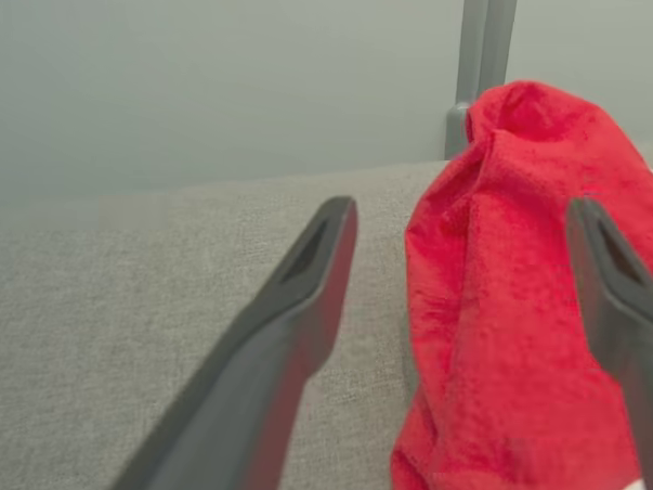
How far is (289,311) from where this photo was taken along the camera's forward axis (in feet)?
0.281

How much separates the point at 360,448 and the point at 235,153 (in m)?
0.512

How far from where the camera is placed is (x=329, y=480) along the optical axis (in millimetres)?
196

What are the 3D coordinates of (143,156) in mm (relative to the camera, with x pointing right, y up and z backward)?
(-202, 102, -648)

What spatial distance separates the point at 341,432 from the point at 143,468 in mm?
149

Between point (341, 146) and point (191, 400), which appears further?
point (341, 146)

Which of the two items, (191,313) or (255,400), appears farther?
(191,313)

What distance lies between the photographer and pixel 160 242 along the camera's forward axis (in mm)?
298

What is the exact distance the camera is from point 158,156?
2.139 feet

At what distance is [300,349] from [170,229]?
0.235 meters

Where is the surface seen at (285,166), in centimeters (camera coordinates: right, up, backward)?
(-4.9, 9.9, -68.2)

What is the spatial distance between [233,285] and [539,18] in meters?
0.519

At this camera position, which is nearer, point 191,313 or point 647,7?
point 191,313

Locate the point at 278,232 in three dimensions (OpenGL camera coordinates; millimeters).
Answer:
(-24, 7, -296)

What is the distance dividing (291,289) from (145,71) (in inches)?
21.83

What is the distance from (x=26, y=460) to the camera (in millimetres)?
216

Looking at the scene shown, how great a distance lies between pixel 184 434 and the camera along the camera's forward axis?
71mm

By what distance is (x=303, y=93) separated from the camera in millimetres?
620

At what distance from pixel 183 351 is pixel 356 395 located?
0.247ft

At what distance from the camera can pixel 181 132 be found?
0.635 metres

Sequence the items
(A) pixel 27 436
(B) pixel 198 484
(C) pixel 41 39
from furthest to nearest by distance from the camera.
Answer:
(C) pixel 41 39 > (A) pixel 27 436 > (B) pixel 198 484

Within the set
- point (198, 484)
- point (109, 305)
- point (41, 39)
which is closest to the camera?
point (198, 484)

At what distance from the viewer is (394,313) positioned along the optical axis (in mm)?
244
